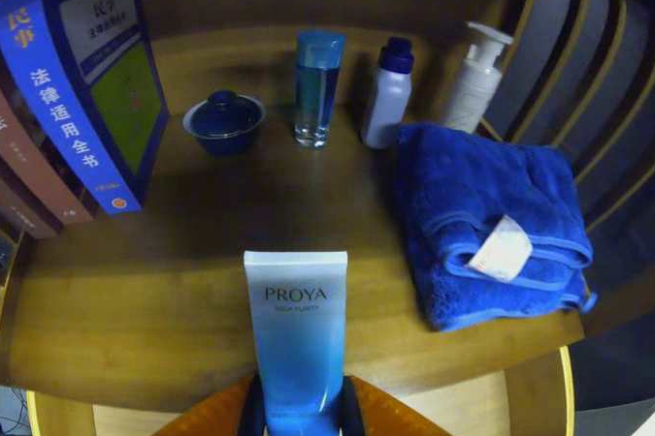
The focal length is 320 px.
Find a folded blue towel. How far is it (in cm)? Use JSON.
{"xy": [489, 221], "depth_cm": 18.1}
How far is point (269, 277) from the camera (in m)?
0.110
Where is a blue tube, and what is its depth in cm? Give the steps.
Position in the image: (298, 352)
Opposite edges: (258, 369), (343, 369)
Size in the image = 343 - 258 = 85 px
True size ≈ 3.4 cm
Distance from the camera = focal length * true size / size in the image = 320 * 3.4 / 85 = 12.8 cm
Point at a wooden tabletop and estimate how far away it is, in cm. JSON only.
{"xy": [145, 303], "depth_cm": 21.2}
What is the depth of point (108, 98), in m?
0.169
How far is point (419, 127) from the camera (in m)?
0.220
